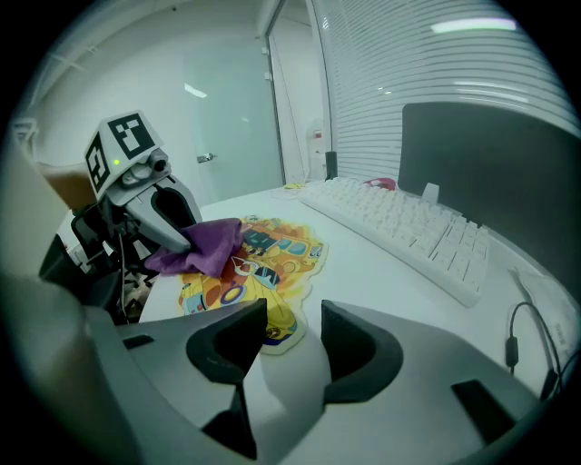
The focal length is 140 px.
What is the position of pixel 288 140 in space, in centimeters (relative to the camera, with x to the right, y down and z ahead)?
(-3.4, -112.6, 151.7)

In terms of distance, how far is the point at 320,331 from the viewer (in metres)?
0.092

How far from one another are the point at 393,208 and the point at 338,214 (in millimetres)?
90

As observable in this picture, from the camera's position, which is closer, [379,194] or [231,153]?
[379,194]

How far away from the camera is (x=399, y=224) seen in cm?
15.5

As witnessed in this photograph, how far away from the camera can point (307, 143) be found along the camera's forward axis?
168.6 cm

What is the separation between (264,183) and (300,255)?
1.461 m

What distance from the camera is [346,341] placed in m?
0.069

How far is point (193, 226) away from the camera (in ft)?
0.527

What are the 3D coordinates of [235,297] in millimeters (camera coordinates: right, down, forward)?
(-56, 67, 125)

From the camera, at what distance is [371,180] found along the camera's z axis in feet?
1.137

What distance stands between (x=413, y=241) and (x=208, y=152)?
5.355 ft

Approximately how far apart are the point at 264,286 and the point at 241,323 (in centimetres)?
6.5

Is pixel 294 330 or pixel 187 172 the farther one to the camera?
pixel 187 172

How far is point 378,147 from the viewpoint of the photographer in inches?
15.26

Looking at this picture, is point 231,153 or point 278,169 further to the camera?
point 278,169

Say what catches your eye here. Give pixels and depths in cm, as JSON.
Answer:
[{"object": "cloth", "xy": [209, 245], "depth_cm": 15.8}]

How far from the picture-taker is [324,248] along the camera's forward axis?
178mm
